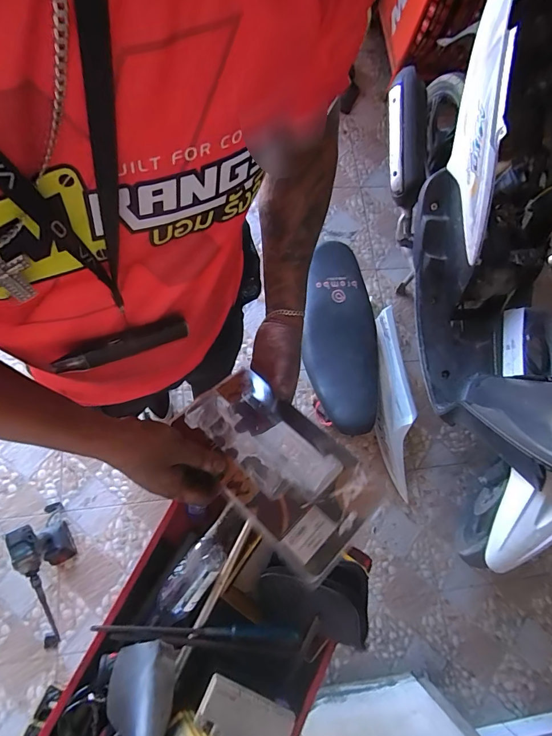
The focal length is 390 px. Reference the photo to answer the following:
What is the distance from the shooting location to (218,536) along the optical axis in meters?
0.619

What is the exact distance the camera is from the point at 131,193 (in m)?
0.242

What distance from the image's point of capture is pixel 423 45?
4.916 feet

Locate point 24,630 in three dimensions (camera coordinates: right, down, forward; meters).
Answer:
(-0.750, 0.784, 1.152)

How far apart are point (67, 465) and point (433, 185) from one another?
143.7 cm

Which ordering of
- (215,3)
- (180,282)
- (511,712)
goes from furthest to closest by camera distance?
1. (511,712)
2. (180,282)
3. (215,3)

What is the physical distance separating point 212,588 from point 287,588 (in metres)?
0.117

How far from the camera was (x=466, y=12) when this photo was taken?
1.388 m

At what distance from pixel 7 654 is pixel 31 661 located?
0.073 meters

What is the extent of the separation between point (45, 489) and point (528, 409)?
1.444m

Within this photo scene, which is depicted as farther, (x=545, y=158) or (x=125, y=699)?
(x=545, y=158)

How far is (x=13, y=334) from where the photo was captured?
316 millimetres

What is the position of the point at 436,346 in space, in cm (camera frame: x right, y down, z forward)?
(52.0, -7.1, 124.9)

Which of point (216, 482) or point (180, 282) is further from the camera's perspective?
point (216, 482)

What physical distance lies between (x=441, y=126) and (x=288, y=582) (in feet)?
4.796

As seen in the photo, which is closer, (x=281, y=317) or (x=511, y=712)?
(x=281, y=317)

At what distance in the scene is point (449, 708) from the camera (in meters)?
1.044

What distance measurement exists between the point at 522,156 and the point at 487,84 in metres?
0.297

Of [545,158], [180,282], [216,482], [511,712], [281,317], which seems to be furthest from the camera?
[511,712]

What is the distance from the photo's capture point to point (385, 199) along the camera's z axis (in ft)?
5.369

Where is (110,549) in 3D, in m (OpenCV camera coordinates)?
(-0.521, 0.572, 1.218)

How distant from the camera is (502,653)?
1251 mm

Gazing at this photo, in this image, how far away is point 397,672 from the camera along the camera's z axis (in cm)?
121.1
